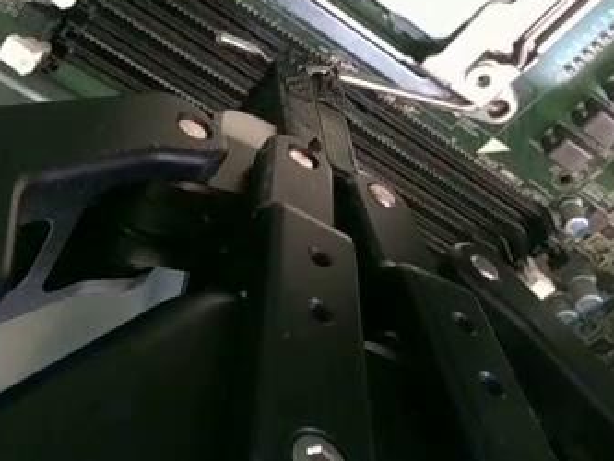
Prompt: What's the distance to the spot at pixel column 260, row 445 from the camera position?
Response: around 6.4 cm

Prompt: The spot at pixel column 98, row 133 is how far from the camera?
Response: around 9.5 cm

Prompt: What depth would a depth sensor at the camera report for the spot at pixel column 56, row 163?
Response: around 8.6 cm

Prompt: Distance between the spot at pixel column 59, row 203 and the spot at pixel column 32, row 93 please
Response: around 10.2 cm

